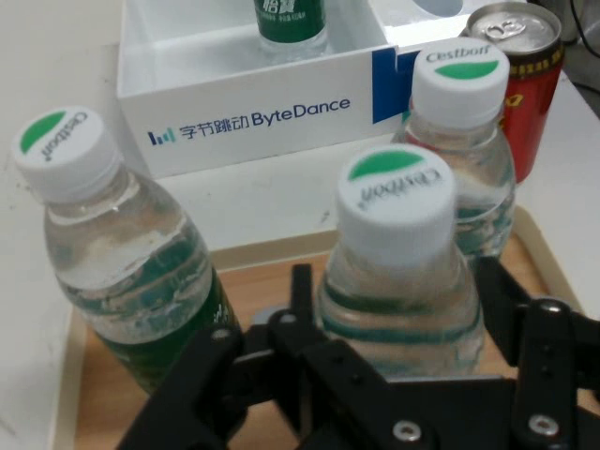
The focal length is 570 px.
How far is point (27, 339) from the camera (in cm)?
35.7
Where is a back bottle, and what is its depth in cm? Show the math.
Location: (113, 254)
Edges: (59, 283), (169, 194)
Apparent span = sqrt((169 - 59)^2 + (283 - 194)^2) = 141 px
Actual span ≈ 5.1 cm
Depth = focal length * actual span / apparent span = 570 * 5.1 / 141 = 20.6 cm
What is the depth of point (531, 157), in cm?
39.4
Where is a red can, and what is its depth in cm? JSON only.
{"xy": [524, 84], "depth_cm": 33.5}
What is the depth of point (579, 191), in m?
0.397
